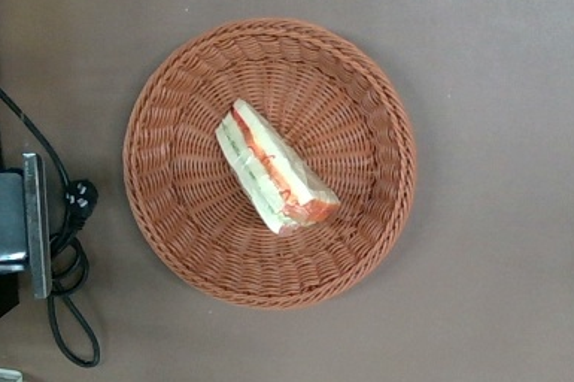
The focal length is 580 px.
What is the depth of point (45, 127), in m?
0.64
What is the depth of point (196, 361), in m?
0.68
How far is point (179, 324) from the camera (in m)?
0.68
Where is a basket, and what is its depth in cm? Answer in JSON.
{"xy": [330, 100], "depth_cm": 59.4}
